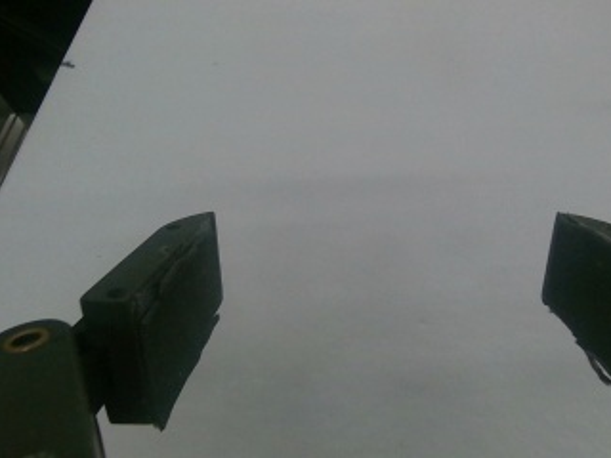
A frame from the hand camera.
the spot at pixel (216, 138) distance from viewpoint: 189 millimeters
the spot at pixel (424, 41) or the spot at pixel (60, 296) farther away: the spot at pixel (424, 41)
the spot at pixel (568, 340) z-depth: 126 millimeters
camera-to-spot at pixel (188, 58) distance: 225 millimeters
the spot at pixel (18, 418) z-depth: 50 millimeters
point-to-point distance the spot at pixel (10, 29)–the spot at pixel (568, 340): 1380 millimeters
